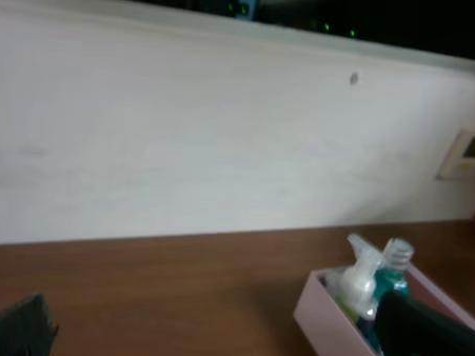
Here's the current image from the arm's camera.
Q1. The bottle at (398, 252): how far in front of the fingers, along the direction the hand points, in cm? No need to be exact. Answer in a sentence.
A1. Looking down the gripper's axis, the fingertips are behind the bottle at (398, 252) by 29 centimetres.

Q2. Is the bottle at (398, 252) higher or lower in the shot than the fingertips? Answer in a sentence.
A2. In the shot, the bottle at (398, 252) appears higher than the fingertips.

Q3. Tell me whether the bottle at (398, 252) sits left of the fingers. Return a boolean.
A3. false

